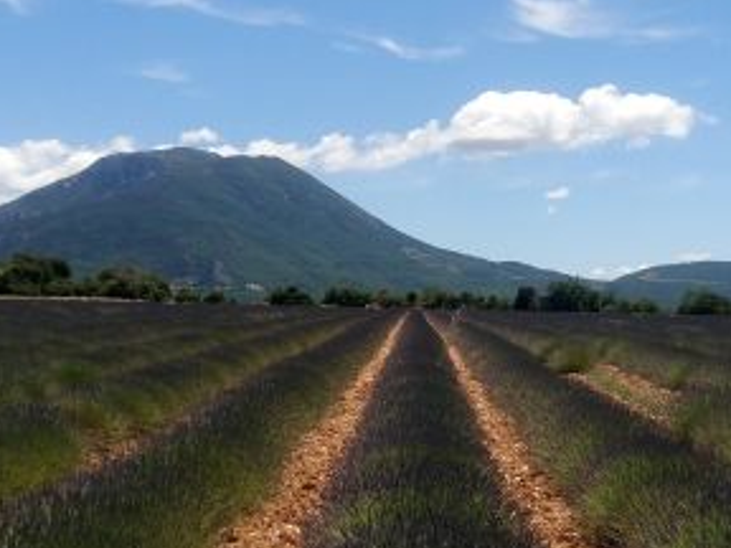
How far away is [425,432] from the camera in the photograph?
10399 millimetres

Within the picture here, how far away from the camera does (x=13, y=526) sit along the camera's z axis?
574 centimetres

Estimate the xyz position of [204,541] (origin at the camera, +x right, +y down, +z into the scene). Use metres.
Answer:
(-0.99, 1.66, 7.01)

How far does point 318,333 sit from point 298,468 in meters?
26.2

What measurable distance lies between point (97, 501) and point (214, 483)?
1781 millimetres

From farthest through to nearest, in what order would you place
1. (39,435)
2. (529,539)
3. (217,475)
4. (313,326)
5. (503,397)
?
(313,326) → (503,397) → (39,435) → (217,475) → (529,539)

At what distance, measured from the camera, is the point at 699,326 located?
47.9m

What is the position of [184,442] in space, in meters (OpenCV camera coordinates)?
(-1.46, 1.39, 9.31)

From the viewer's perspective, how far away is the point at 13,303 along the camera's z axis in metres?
58.0

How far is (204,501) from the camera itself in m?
7.56

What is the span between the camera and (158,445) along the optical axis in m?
9.36

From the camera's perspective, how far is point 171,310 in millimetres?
50173

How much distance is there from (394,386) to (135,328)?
17956 mm

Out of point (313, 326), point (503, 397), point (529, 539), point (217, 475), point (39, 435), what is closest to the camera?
point (529, 539)

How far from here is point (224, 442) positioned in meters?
9.70

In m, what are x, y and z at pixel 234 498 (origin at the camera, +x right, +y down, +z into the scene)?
(-0.97, 1.69, 8.48)

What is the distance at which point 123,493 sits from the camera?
681cm

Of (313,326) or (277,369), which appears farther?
(313,326)

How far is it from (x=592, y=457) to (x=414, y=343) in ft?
72.5

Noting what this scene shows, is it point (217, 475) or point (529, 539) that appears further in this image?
point (217, 475)

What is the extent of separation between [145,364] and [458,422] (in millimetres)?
9320

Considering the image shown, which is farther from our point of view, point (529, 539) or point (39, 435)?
point (39, 435)

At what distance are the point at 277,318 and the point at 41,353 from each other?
28202 millimetres
